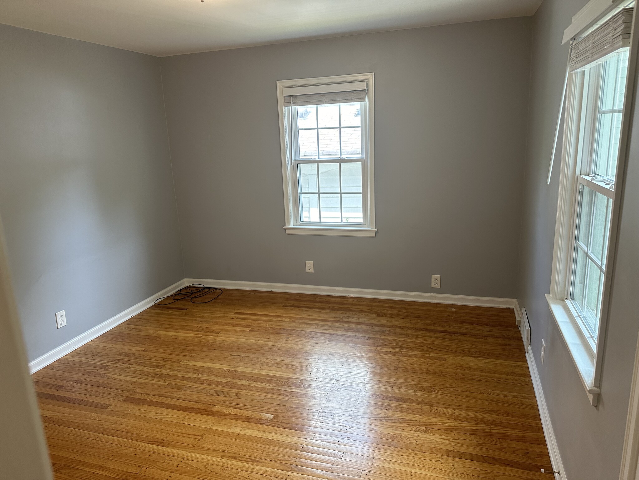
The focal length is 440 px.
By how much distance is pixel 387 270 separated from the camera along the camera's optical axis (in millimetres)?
4277

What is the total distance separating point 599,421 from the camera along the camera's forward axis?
149cm

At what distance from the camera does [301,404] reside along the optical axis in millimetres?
2727

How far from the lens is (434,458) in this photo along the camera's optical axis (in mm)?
2230

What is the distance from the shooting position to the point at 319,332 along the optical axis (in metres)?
3.70

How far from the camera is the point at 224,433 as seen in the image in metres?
2.49

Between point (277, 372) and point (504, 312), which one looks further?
point (504, 312)

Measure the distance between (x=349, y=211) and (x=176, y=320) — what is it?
1.95 m

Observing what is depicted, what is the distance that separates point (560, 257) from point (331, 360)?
1719mm

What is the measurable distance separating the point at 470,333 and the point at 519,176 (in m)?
1.40

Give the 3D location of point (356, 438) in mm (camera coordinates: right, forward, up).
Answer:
(203, 2395, -1090)

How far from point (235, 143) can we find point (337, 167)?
1.09 m

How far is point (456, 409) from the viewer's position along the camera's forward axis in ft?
8.54

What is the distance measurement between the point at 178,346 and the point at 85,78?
234 cm

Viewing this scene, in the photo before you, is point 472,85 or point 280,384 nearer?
point 280,384

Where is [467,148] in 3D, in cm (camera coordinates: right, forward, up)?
(129, 379, 79)

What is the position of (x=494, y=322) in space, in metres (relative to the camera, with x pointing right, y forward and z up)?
(1.50, 3.74, -0.70)

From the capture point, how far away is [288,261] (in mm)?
4602

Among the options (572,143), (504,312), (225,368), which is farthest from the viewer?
(504,312)

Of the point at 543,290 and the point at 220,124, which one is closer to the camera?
the point at 543,290

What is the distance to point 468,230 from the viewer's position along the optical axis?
13.0 ft

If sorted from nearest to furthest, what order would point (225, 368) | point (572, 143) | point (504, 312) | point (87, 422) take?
point (572, 143) → point (87, 422) → point (225, 368) → point (504, 312)

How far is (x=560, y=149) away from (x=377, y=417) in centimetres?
181
